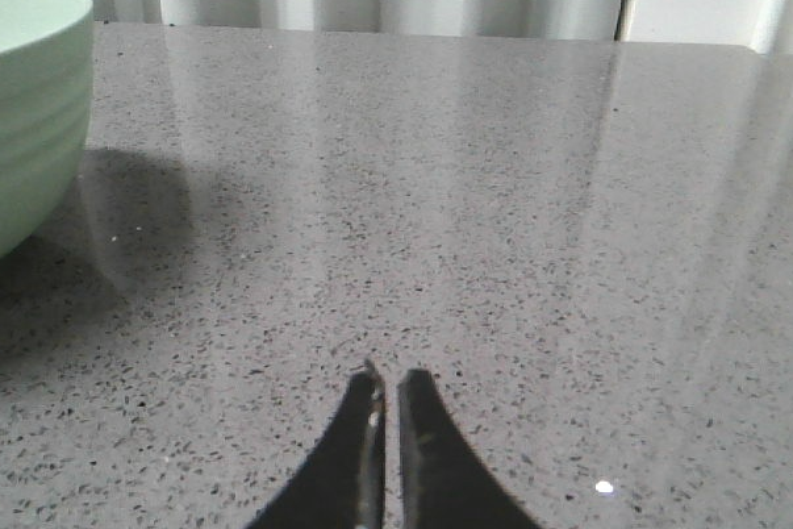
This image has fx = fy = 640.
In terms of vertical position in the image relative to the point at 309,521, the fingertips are further up.
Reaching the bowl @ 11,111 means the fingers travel 10.8 cm to the left, 4.0 cm up and 9.4 cm forward.
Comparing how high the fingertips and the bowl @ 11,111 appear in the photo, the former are lower.
